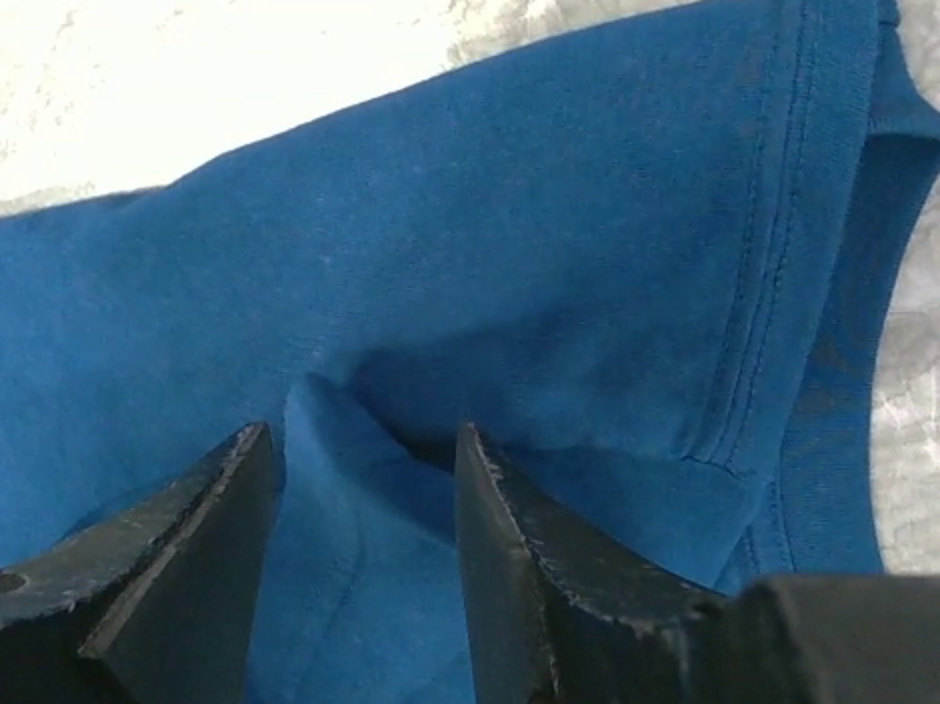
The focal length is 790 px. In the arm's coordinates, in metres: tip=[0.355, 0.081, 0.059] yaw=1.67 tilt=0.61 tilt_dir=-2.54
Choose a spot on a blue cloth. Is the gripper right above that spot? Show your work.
Blue cloth: at (609, 245)
Going straight down, the gripper lands at: (410, 383)
Error right in the image ≈ 0.041 m
Error up in the image ≈ 0.035 m
Image right, in the arm's axes = (cos(yaw), sin(yaw)) = (cos(1.67), sin(1.67)) = (-0.099, 0.995)
Image up, in the arm's axes = (-sin(yaw), cos(yaw)) = (-0.995, -0.099)
Move = error right · image right + error up · image up = 0.041 · (-0.099, 0.995) + 0.035 · (-0.995, -0.099) = (-0.039, 0.037) m
Target = tip + move = (0.355, 0.081) + (-0.039, 0.037) = (0.316, 0.118) m
Distance to move = √((-0.039)² + 0.037²) = 0.054 m
Lined up (within 0.02 m)? 0.054 ≥ 0.02, so no
